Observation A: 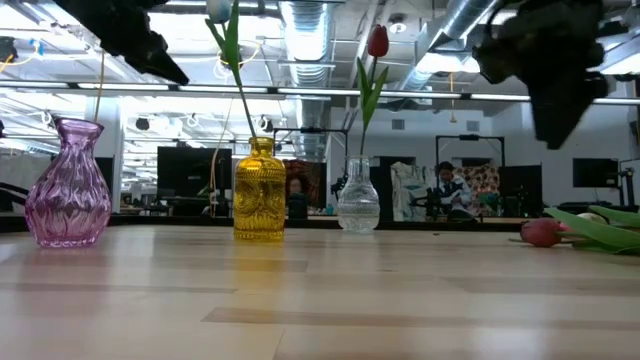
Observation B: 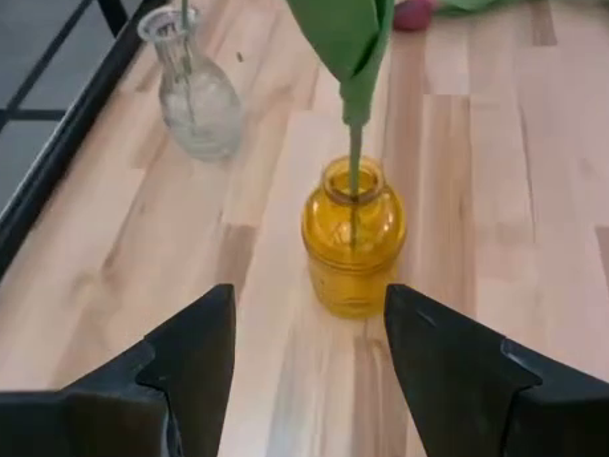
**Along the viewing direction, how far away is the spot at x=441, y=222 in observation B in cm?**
36.2 centimeters

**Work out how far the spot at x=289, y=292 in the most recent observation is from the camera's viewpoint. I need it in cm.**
33.9 centimeters

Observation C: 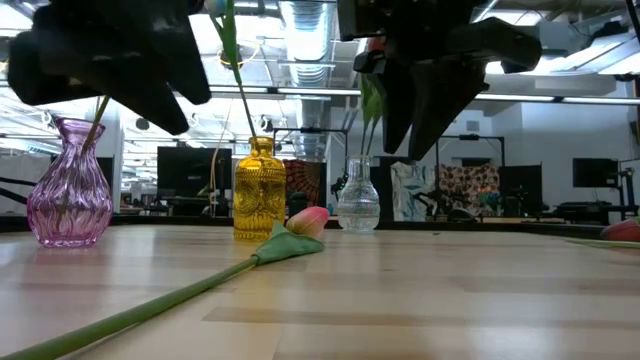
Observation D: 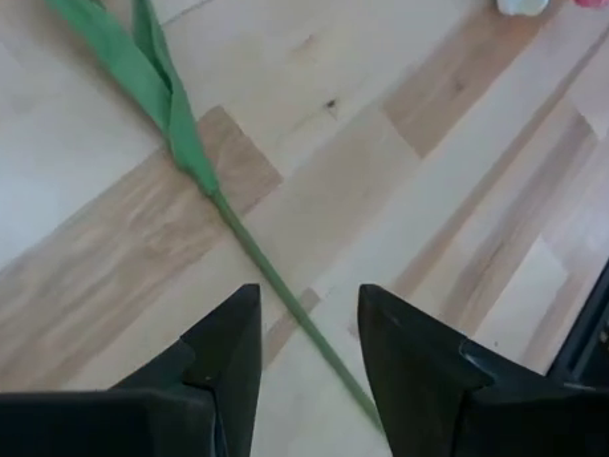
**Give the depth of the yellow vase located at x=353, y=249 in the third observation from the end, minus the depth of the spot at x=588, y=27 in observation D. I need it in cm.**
-8.7 centimeters

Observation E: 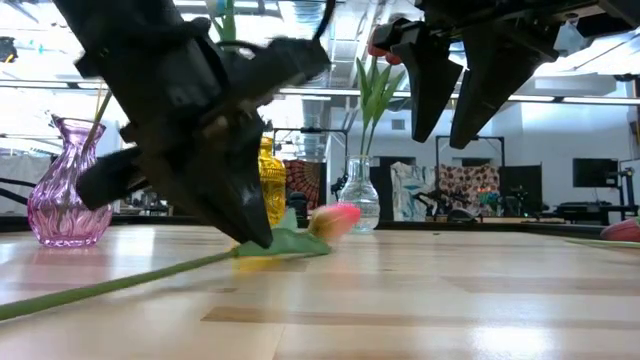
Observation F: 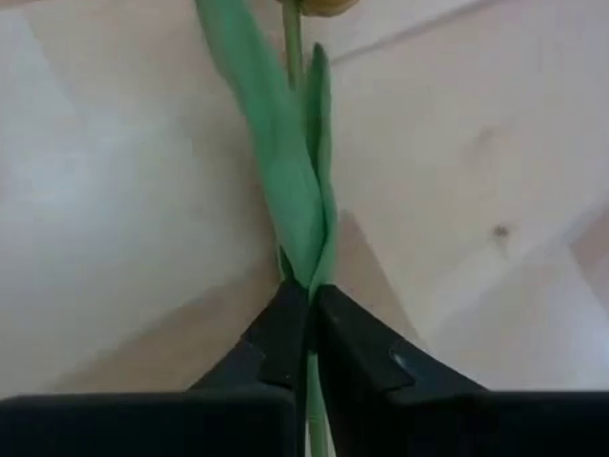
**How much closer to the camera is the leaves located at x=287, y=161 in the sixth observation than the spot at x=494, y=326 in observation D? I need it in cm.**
13.8 centimeters

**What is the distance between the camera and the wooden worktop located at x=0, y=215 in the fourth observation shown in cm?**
15.0 centimeters

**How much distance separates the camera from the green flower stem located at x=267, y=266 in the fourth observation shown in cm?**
19.3 centimeters

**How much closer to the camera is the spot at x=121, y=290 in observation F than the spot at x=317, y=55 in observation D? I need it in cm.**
12.4 centimeters

